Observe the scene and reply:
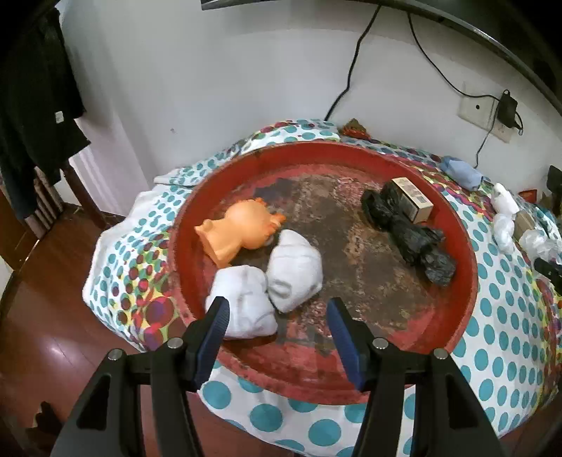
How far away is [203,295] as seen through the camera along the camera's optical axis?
19.0 cm

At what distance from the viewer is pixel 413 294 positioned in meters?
0.178

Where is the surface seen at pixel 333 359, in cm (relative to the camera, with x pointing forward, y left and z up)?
(14.9, -4.4, -9.2)

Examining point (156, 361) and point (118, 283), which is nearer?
point (156, 361)

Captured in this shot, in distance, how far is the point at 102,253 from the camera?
39.1 centimetres

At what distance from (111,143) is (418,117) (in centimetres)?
105.3

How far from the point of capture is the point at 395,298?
0.583 feet

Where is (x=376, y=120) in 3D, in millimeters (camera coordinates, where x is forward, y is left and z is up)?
(371, -211, 261)

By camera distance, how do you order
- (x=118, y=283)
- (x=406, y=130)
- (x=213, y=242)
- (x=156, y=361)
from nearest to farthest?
1. (x=156, y=361)
2. (x=213, y=242)
3. (x=118, y=283)
4. (x=406, y=130)

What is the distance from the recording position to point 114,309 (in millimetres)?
308

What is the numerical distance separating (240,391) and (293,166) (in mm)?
299

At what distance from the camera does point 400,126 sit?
1.172 ft

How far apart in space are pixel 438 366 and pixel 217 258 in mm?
171

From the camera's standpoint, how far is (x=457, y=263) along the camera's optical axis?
6.90 inches

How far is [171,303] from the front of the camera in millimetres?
186

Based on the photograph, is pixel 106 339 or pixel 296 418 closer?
pixel 296 418

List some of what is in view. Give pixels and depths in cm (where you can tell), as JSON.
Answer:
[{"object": "black plastic bag", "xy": [415, 239], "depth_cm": 18.4}, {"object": "orange toy", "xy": [242, 231], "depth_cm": 19.3}, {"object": "small carton", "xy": [412, 198], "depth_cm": 22.4}, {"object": "round red tray", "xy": [453, 337]}]

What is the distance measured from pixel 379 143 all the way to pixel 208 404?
503mm
